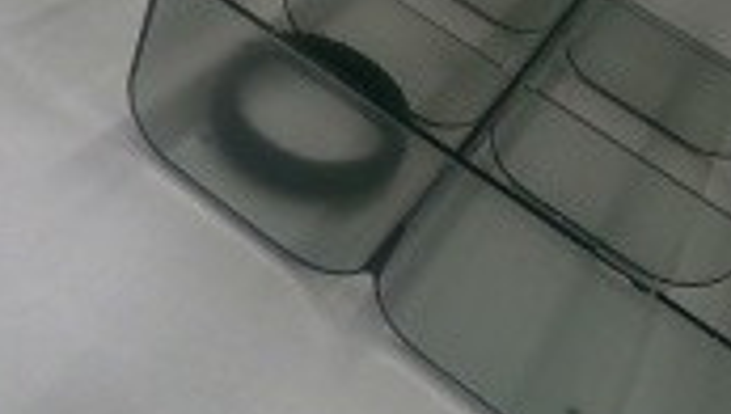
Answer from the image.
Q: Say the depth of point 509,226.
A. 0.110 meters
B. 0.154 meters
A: B
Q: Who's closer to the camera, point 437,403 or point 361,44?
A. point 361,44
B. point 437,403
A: B
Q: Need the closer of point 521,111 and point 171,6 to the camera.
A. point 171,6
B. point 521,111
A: A
